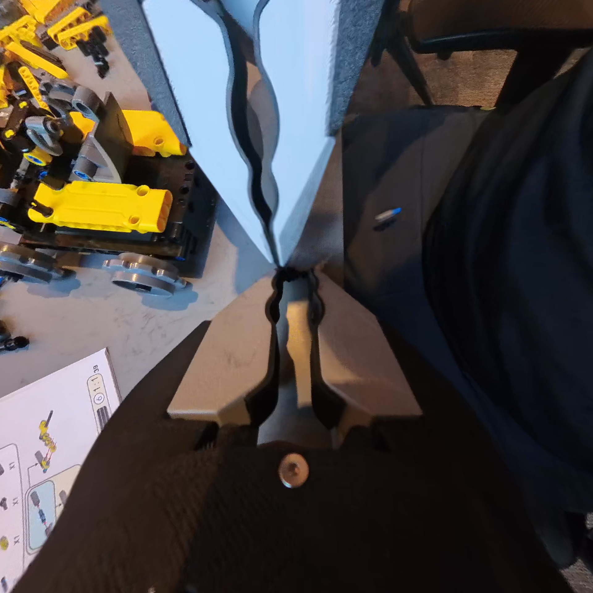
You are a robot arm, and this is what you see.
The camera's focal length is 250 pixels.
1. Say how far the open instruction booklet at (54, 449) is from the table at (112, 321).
About 74 mm
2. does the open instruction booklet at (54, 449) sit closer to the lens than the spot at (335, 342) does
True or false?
False
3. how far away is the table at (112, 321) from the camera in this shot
About 155 mm
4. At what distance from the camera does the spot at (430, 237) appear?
About 241 mm
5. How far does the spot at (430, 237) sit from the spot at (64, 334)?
About 298 mm
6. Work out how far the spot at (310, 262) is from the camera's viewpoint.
About 156 mm
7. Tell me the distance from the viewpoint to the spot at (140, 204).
About 127 mm
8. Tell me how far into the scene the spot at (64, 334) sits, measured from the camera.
About 155 mm
